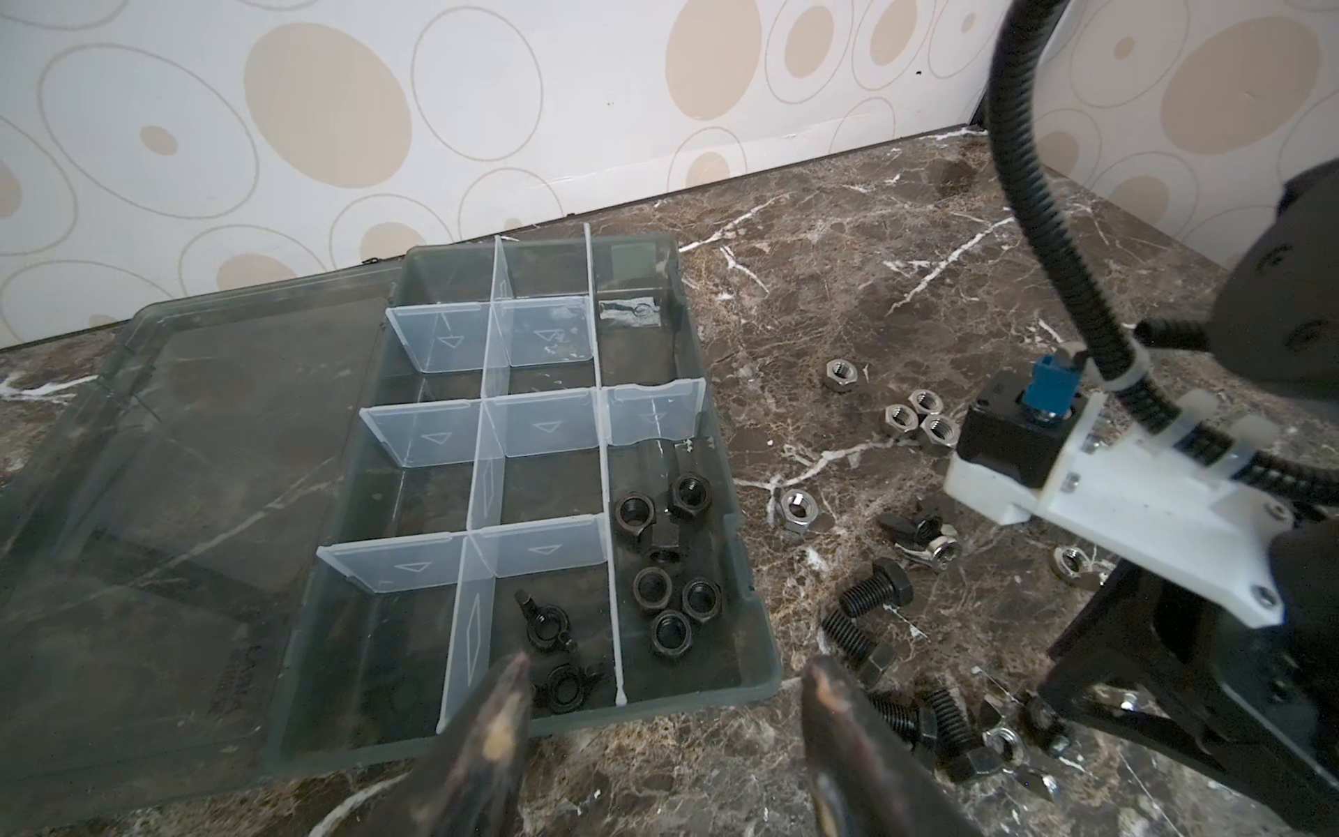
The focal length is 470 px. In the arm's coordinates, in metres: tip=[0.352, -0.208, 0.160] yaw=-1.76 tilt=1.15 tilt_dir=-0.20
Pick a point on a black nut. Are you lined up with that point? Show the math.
Black nut: at (704, 600)
Spot straight below the gripper: (654, 758)
Error right in the picture ~ 0.024 m
Error up in the picture ~ 0.064 m
Picture right, in the arm's axes = (cos(yaw), sin(yaw)) = (cos(-1.76), sin(-1.76)) = (-0.188, -0.982)
Picture up, in the arm's axes = (-sin(yaw), cos(yaw)) = (0.982, -0.188)
Move = error right * picture right + error up * picture up = 0.024 * (-0.188, -0.982) + 0.064 * (0.982, -0.188) = (0.058, -0.036) m
Target = tip + move = (0.352, -0.208) + (0.058, -0.036) = (0.410, -0.244) m
Distance to move = sqrt(0.058**2 + (-0.036)**2) = 0.068 m
Lined up (within 0.02 m)? 0.068 >= 0.02, so no
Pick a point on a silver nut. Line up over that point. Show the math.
Silver nut: at (839, 376)
Spot straight below the gripper: (654, 758)
Error right in the picture ~ 0.134 m
Error up in the picture ~ 0.220 m
Picture right, in the arm's axes = (cos(yaw), sin(yaw)) = (cos(-1.76), sin(-1.76)) = (-0.188, -0.982)
Picture up, in the arm's axes = (-sin(yaw), cos(yaw)) = (0.982, -0.188)
Move = error right * picture right + error up * picture up = 0.134 * (-0.188, -0.982) + 0.220 * (0.982, -0.188) = (0.191, -0.173) m
Target = tip + move = (0.352, -0.208) + (0.191, -0.173) = (0.543, -0.381) m
Distance to move = sqrt(0.191**2 + (-0.173)**2) = 0.258 m
Lined up before moving (within 0.02 m)? 0.258 >= 0.02, so no
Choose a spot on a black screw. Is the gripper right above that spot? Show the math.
Black screw: at (886, 588)
Spot straight below the gripper: (654, 758)
Error right in the picture ~ 0.119 m
Error up in the picture ~ 0.068 m
Picture right, in the arm's axes = (cos(yaw), sin(yaw)) = (cos(-1.76), sin(-1.76)) = (-0.188, -0.982)
Picture up, in the arm's axes = (-sin(yaw), cos(yaw)) = (0.982, -0.188)
Move = error right * picture right + error up * picture up = 0.119 * (-0.188, -0.982) + 0.068 * (0.982, -0.188) = (0.044, -0.130) m
Target = tip + move = (0.352, -0.208) + (0.044, -0.130) = (0.396, -0.338) m
Distance to move = sqrt(0.044**2 + (-0.130)**2) = 0.137 m
Lined up (within 0.02 m)? 0.137 >= 0.02, so no
